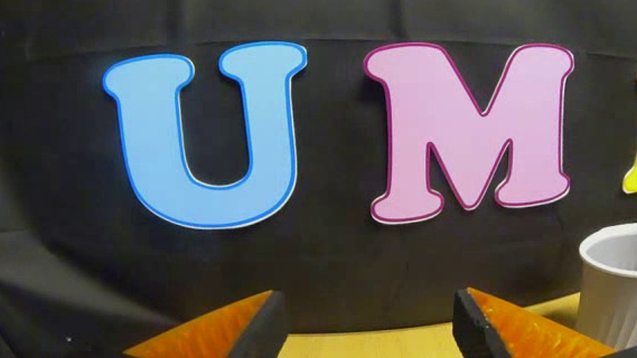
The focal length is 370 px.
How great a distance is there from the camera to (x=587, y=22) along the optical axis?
0.402 metres

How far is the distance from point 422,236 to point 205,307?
36.7 cm

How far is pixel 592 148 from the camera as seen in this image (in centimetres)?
46.5

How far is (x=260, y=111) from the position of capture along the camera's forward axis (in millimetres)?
435

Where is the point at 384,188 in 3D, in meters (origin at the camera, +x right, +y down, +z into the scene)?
(0.088, 0.015, 0.474)

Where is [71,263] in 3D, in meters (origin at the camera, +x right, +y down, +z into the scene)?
(-0.405, 0.169, 0.468)

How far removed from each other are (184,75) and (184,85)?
0.015 meters

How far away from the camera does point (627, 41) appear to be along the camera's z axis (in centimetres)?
39.7

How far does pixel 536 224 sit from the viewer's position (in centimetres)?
50.2

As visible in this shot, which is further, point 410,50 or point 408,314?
point 408,314

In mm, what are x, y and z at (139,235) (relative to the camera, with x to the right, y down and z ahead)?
(-266, 101, 481)

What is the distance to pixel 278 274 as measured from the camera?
1.698ft

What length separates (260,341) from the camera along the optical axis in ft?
0.386

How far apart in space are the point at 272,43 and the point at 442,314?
551 mm

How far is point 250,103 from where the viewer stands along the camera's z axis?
0.432 meters

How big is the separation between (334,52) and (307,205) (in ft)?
0.755

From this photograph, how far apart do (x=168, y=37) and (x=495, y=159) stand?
0.487 metres

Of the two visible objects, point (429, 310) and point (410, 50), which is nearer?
point (410, 50)

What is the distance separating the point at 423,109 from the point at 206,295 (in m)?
0.455

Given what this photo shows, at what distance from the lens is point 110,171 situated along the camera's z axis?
0.452 m

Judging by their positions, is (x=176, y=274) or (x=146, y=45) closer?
(x=146, y=45)
